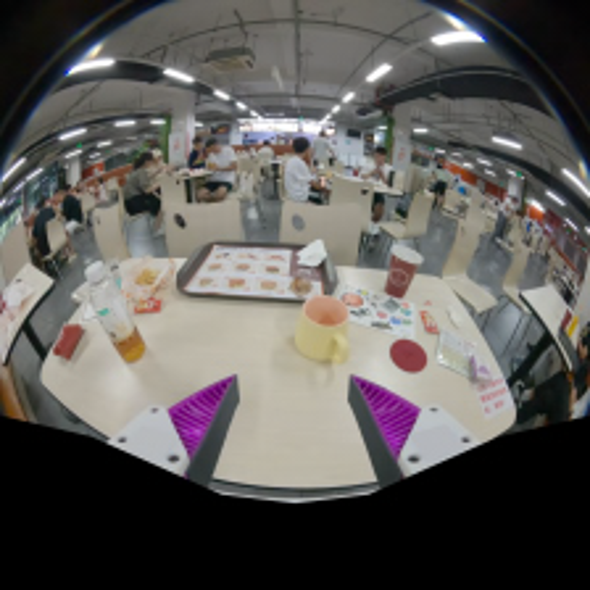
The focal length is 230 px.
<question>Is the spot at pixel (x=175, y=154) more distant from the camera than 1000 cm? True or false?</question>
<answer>False.</answer>
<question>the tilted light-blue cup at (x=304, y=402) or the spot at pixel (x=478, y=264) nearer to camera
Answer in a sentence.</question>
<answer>This photo doesn't show any tilted light-blue cup.</answer>
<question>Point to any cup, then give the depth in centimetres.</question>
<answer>(x=322, y=330), 37 cm</answer>
